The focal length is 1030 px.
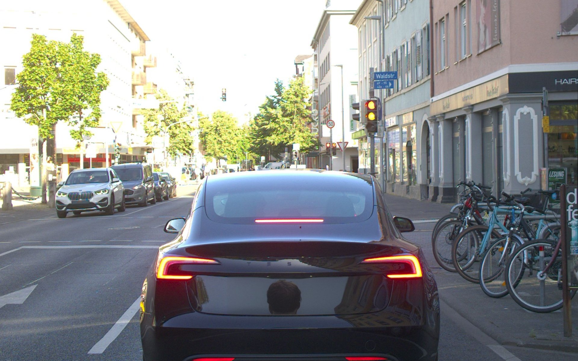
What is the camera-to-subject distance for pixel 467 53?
3479 centimetres

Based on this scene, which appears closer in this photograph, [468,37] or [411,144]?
[468,37]

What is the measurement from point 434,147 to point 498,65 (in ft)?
43.5

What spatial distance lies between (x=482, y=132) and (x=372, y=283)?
27.3m

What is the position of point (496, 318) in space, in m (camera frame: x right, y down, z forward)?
(2.02, 1.36, 9.93)

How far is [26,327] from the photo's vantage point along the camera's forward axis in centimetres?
974

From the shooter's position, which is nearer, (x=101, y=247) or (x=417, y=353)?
(x=417, y=353)

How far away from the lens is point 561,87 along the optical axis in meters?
26.8

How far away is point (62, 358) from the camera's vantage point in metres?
8.15

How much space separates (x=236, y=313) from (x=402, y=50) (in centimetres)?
4616

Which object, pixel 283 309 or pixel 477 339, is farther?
pixel 477 339

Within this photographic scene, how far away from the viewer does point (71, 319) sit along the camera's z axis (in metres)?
10.1

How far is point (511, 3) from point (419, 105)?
17.8 metres

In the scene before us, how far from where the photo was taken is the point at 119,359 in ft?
26.3

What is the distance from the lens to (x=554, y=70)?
2690 centimetres

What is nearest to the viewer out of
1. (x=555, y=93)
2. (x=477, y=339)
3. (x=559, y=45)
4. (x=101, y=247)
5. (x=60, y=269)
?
(x=477, y=339)

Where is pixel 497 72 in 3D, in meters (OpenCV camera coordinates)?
(6.10, -3.02, 29.88)

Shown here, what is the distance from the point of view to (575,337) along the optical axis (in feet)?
28.2

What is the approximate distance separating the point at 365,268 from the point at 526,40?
2257 cm

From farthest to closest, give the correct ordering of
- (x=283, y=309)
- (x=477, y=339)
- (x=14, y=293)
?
1. (x=14, y=293)
2. (x=477, y=339)
3. (x=283, y=309)

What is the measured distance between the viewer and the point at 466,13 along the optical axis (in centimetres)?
3498

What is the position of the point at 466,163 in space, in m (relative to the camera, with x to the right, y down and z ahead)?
(6.49, -0.49, 37.27)

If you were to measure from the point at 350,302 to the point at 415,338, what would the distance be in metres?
0.43
